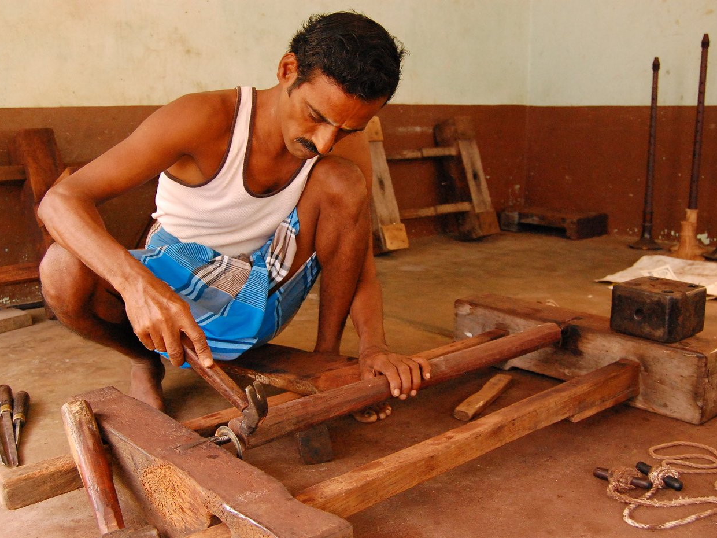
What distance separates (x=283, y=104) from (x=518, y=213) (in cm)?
385

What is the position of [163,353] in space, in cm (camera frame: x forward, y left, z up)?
(156, 44, -19)

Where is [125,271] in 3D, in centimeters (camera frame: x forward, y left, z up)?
(148, 50, 0)

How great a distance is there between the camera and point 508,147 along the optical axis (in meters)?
5.56

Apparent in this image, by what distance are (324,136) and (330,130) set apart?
2cm

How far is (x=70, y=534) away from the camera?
4.60 feet

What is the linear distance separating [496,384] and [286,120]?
101 centimetres

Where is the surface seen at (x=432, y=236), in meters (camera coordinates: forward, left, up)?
(5.19, -0.55, 0.24)

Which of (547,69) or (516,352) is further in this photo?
(547,69)

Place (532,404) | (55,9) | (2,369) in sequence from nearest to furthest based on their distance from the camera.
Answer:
(532,404) → (2,369) → (55,9)

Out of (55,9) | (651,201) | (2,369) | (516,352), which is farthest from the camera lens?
(651,201)

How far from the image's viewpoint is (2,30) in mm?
3177

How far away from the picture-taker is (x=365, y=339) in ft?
6.16

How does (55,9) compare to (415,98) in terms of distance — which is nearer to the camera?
(55,9)

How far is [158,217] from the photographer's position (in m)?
2.09

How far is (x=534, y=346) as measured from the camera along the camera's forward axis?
6.35 ft

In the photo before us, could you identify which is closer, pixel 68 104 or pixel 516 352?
pixel 516 352

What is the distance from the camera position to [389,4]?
4633 mm

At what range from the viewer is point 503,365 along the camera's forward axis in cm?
230

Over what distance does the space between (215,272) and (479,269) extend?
2.40 metres

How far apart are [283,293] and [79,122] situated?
82.2 inches

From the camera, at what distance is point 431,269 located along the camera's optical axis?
160 inches

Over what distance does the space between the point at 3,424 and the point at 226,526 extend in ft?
3.77
